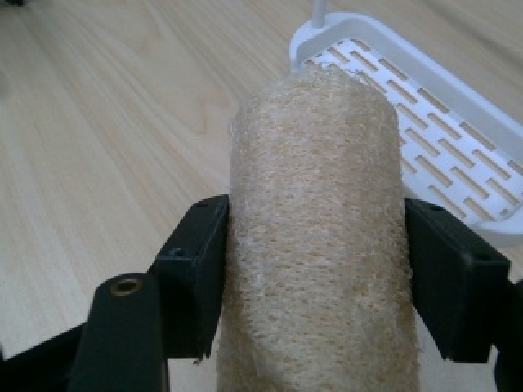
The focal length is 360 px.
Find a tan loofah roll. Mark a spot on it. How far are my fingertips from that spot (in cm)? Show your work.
Where the fingertips would meet: at (306, 223), depth: about 11.2 cm
Tan loofah roll: at (319, 334), depth: about 6.3 cm
Ahead = object depth - fingertip depth = 6.3 - 11.2 = -4.9 cm
Right of the fingertips: about -0.2 cm
Down from the fingertips: about 1.6 cm
Distance = sqrt(ahead^2 + right^2 + down^2) = sqrt((-4.9)^2 + (-0.2)^2 + 1.6^2) = 5.2 cm
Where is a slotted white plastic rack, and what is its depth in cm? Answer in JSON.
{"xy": [479, 167], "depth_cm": 18.4}
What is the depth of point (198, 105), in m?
0.21
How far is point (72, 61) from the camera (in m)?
0.22
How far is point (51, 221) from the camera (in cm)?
17.3
